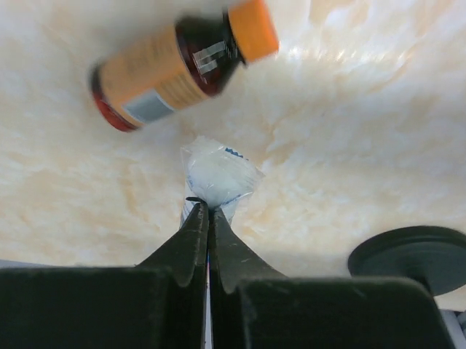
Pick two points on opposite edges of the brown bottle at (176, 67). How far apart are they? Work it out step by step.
Real span ~ 10.1 cm
Endpoints: (98, 107), (271, 20)
Span in the image = sqrt((271 - 98)**2 + (107 - 20)**2) = 194 px
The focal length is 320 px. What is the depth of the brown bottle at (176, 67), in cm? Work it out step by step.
Depth = focal length * real span / span in the image = 320 * 10.1 / 194 = 16.7 cm
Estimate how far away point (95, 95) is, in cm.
17.2
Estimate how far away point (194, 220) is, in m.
0.12
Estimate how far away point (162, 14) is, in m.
0.18
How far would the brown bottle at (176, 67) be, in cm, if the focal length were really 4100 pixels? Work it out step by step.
Depth = focal length * real span / span in the image = 4100 * 10.1 / 194 = 213.5 cm
